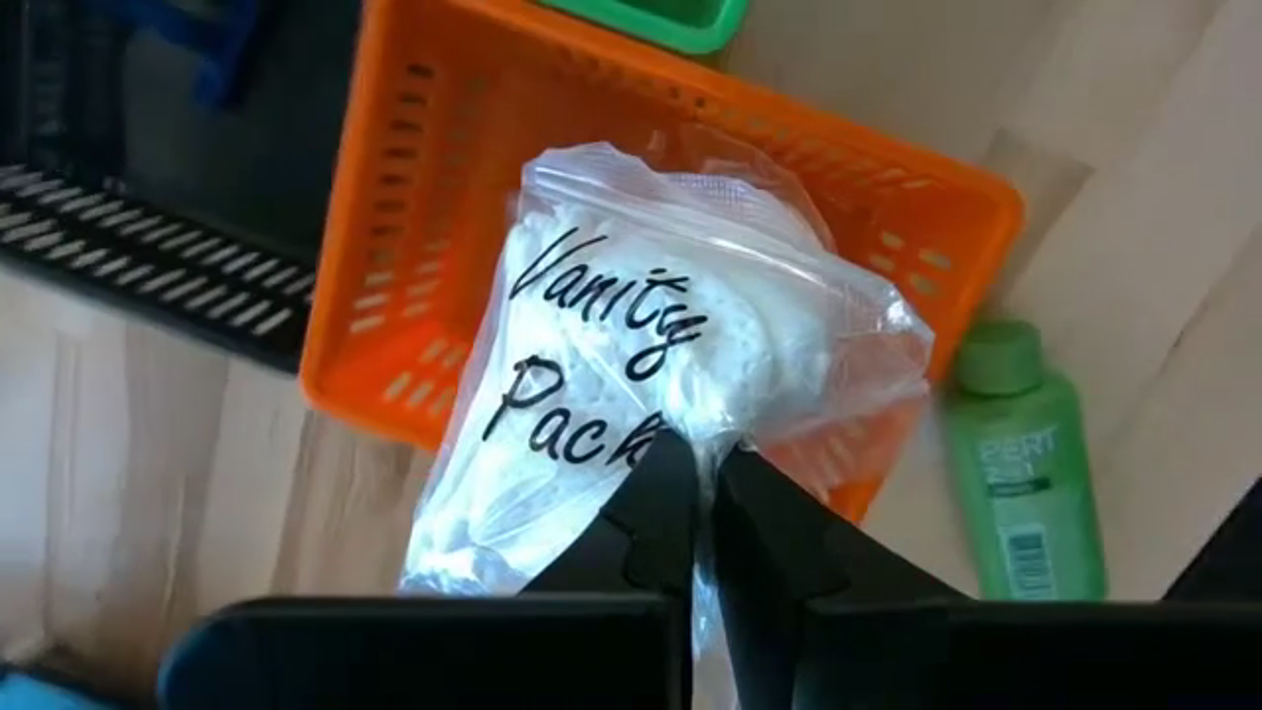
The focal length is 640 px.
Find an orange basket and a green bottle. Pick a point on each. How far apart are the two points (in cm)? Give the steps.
Orange basket: pixel (413, 235), depth ≈ 18.3 cm
Green bottle: pixel (1016, 464), depth ≈ 19.5 cm
Gap in the image plane ≈ 19.3 cm
Depth gap = 19.5 - 18.3 = 1.2 cm
Distance = sqrt(gap in the image plane^2 + depth gap^2) = sqrt(19.3^2 + 1.2^2) = 19.3 cm
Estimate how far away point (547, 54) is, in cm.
15.9
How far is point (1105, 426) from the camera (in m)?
0.213
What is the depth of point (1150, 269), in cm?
19.6
